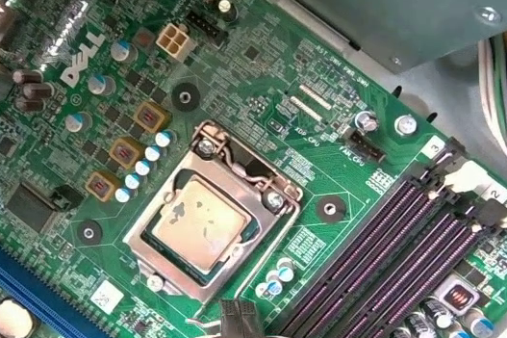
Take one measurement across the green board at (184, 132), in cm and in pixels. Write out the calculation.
True span ≈ 15.7 cm
Endpoints: (67, 300), (273, 6)
Span in the image = √((273 - 67)² + (300 - 6)²) = 359 px
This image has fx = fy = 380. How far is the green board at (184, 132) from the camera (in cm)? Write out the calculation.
Distance from the camera = focal length · true span / span in the image = 380 · 15.7 / 359 = 16.6 cm
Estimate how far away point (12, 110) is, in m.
0.168
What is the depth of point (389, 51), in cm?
13.5
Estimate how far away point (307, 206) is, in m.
0.155
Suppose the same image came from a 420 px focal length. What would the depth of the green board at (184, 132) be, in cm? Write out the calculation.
Distance from the camera = focal length · true span / span in the image = 420 · 15.7 / 359 = 18.4 cm
